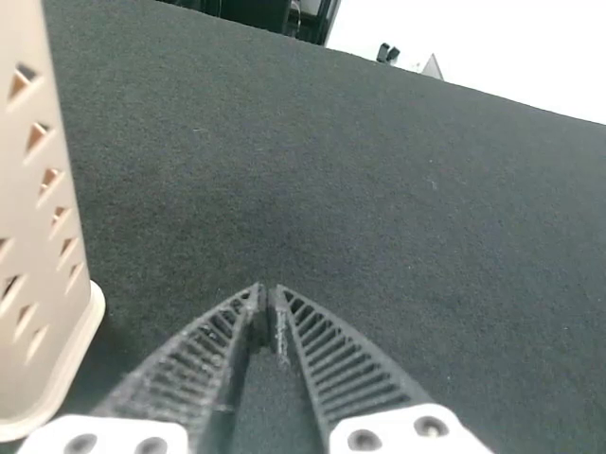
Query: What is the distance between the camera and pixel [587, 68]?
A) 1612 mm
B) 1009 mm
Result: B) 1009 mm
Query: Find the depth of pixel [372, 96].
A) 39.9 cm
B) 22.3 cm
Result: A) 39.9 cm
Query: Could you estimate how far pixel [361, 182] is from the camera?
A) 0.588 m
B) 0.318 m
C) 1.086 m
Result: B) 0.318 m
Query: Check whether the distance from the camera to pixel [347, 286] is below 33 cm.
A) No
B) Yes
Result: B) Yes
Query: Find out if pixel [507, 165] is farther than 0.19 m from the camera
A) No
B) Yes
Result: B) Yes
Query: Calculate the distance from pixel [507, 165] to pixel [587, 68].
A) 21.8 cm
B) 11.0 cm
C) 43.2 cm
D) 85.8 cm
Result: D) 85.8 cm
